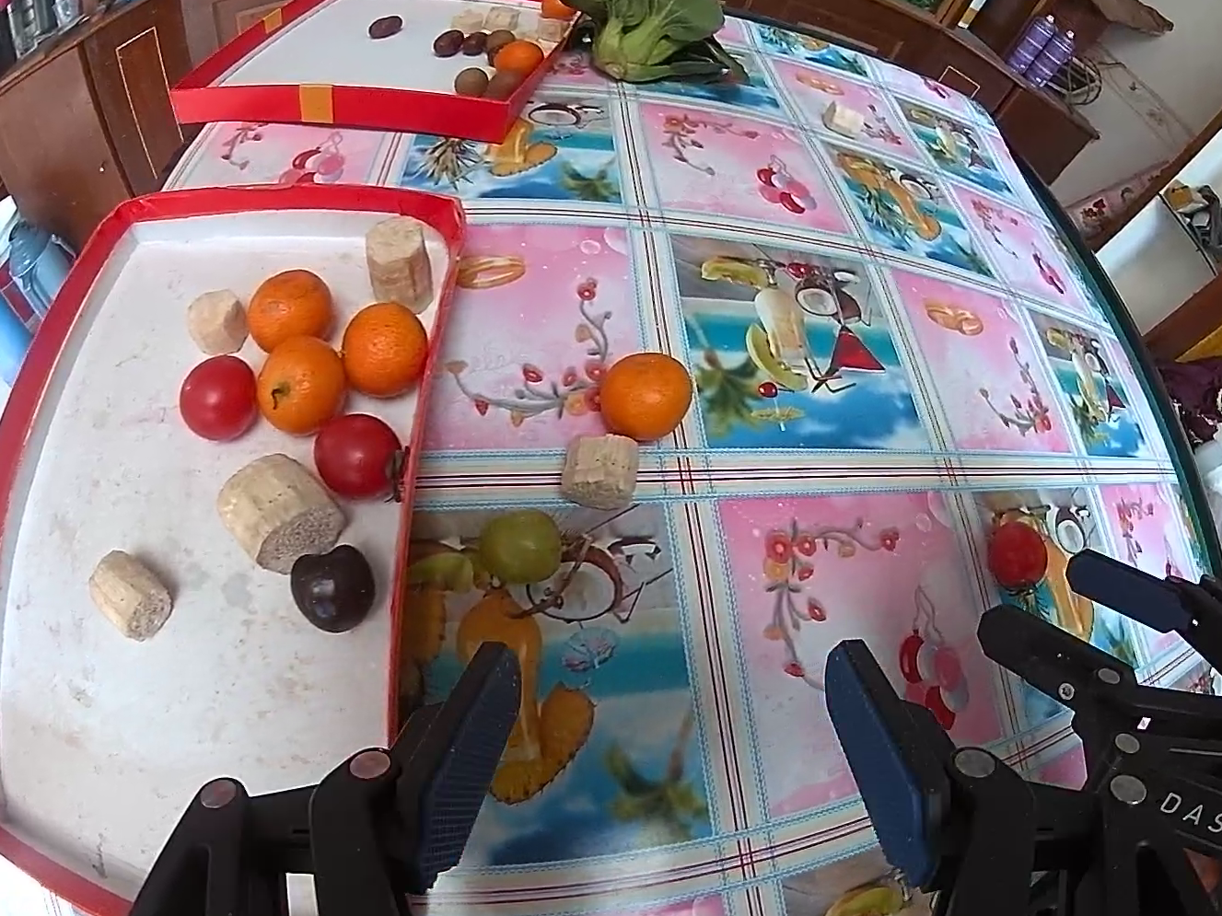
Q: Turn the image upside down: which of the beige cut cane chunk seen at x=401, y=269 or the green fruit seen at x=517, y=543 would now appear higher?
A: the green fruit
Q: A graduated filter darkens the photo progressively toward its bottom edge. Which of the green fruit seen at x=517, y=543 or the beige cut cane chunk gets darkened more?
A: the green fruit
